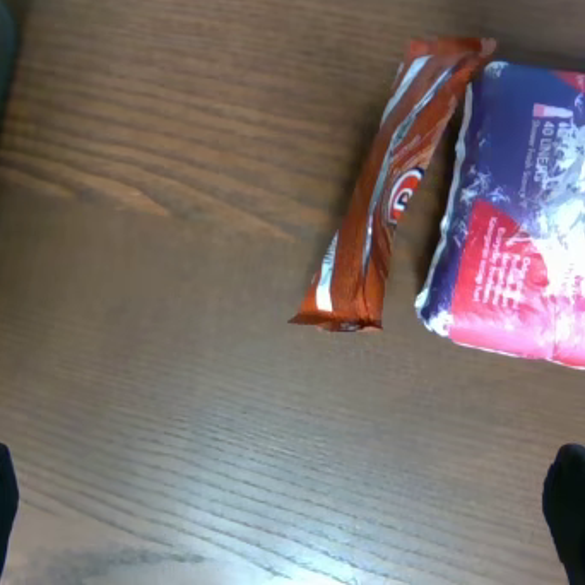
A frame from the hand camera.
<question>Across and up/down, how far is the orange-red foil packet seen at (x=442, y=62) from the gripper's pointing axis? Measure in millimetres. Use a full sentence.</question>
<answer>To line the gripper up with the orange-red foil packet seen at (x=442, y=62) in its own frame, it should move 84 mm to the right and 47 mm up.</answer>
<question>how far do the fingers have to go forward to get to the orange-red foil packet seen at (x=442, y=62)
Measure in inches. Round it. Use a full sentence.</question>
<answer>The orange-red foil packet seen at (x=442, y=62) lies ahead of the gripper tips, along the gripper axis, by 9 in.</answer>
